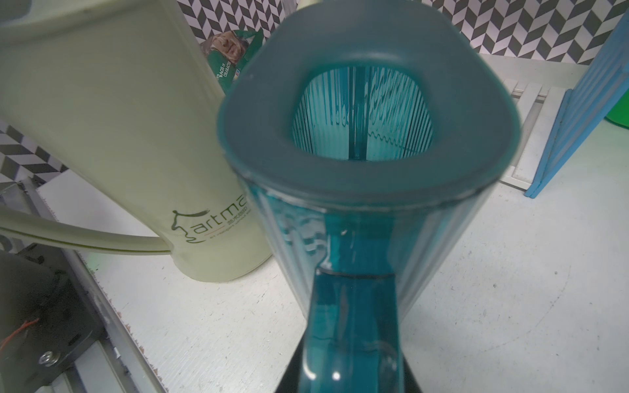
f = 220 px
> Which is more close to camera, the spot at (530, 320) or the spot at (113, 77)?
the spot at (113, 77)
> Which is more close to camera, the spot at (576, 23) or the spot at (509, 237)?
the spot at (509, 237)
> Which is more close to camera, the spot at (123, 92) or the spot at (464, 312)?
the spot at (123, 92)
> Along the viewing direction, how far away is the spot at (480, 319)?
7.4 inches
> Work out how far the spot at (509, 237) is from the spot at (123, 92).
12.5 inches
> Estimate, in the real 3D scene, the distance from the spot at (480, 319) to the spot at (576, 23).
20.2 inches
